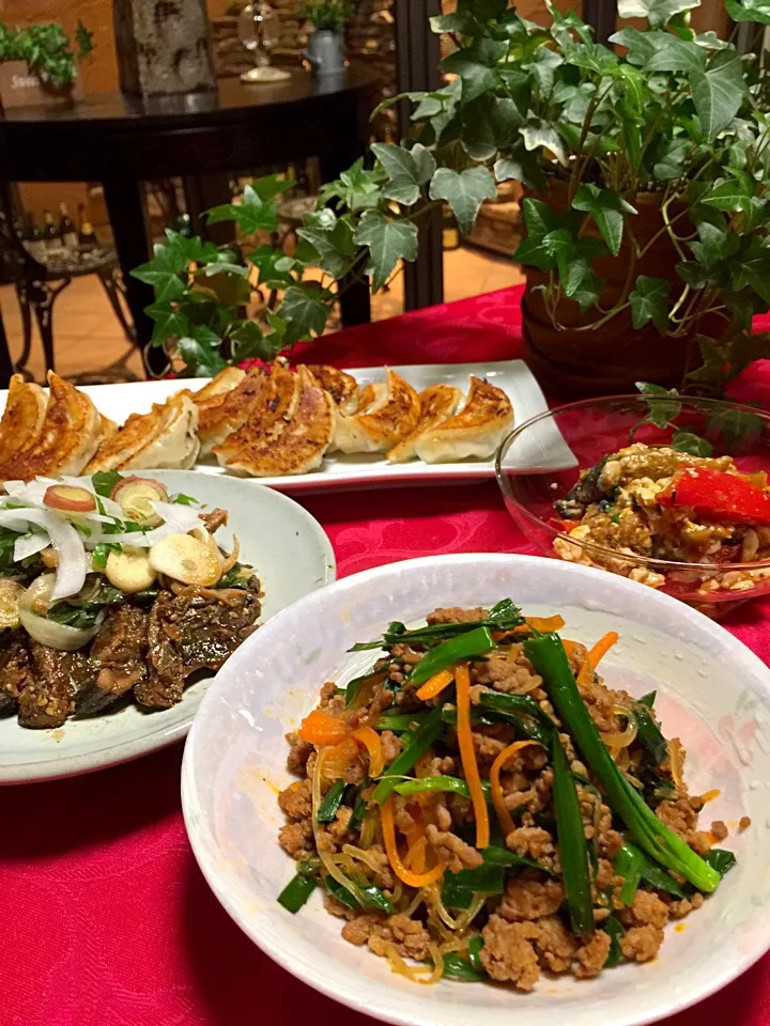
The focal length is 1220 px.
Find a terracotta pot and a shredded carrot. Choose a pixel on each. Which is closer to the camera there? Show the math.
Terracotta pot: pixel (614, 337), depth ≈ 68.7 cm
Shredded carrot: pixel (470, 755), depth ≈ 40.2 cm
Depths: 40.2 < 68.7
Answer: shredded carrot
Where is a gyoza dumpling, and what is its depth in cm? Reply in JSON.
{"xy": [470, 428], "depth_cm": 64.6}
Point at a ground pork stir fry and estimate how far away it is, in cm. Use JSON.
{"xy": [493, 805], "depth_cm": 40.2}
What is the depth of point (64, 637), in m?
0.498
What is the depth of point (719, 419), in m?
0.627
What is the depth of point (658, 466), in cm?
57.7
